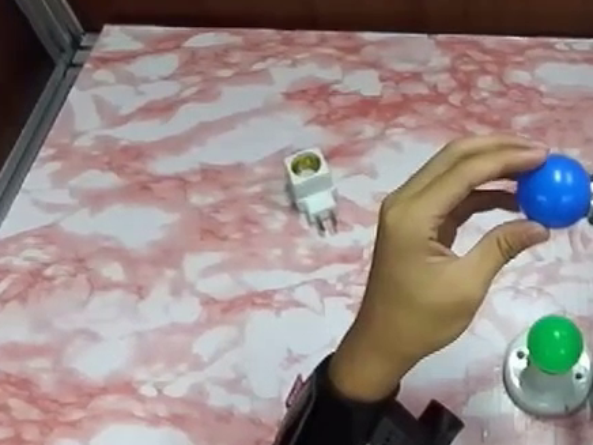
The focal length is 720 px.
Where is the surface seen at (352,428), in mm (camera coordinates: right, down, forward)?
(33, 114, 420)

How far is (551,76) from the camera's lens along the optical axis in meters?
0.77

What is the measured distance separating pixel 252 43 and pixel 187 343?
1.226 feet

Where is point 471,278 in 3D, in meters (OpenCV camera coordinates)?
(0.095, 0.032, 0.390)

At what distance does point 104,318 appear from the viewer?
0.71m

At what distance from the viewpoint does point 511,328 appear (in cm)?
61.8

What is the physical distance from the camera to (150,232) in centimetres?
75.3

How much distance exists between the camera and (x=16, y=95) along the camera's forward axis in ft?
3.04

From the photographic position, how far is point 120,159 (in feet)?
2.67

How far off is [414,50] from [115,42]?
0.36 meters

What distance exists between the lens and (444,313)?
39.3 cm

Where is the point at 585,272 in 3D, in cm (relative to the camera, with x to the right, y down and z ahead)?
(26.6, 4.9, 63.7)

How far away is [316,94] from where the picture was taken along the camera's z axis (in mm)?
812

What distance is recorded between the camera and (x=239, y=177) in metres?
0.77
